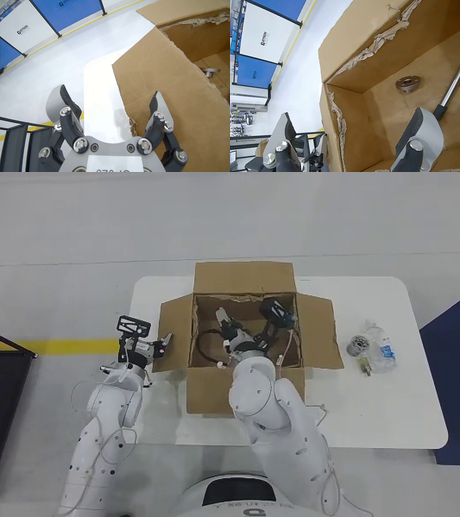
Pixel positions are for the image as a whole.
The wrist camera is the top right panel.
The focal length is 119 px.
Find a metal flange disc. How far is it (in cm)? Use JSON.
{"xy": [408, 84], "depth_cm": 28.9}
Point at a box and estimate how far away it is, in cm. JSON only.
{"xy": [416, 35], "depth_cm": 22.8}
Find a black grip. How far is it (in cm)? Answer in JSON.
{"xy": [440, 112], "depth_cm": 24.4}
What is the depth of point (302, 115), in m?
2.229
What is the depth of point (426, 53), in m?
0.281
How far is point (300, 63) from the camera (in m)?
2.499
